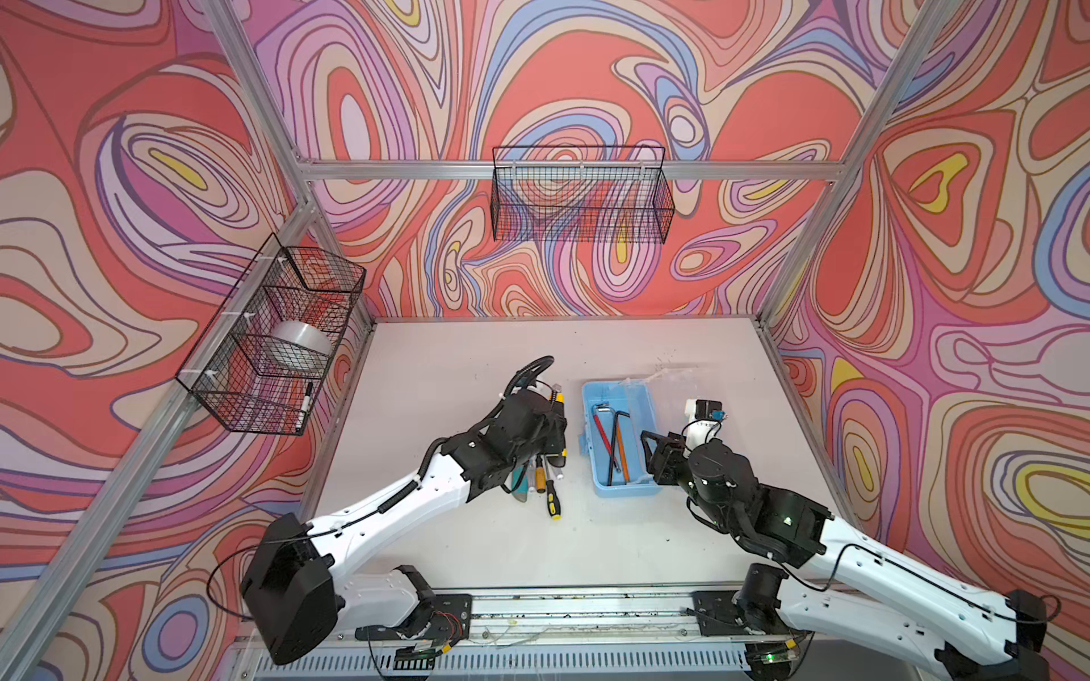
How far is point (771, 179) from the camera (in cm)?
97.3
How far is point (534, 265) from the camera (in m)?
1.153
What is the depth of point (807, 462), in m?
0.963
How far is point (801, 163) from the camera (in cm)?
92.8
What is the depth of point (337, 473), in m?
0.946
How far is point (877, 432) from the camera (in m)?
0.840
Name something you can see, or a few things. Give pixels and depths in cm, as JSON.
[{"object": "grey tape roll", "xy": [301, 348], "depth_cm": 70.9}]
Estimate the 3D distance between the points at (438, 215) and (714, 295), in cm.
81.2
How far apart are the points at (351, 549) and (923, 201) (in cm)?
105.1
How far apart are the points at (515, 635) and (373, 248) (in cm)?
94.7
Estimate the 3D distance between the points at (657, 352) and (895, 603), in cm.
75.8
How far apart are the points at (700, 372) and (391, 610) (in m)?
0.766
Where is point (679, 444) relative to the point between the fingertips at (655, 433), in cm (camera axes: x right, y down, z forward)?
1.3, 0.0, -9.1
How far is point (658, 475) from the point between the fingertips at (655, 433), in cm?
10.9
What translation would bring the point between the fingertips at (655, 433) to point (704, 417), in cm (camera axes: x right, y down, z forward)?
4.2, -4.6, -11.8
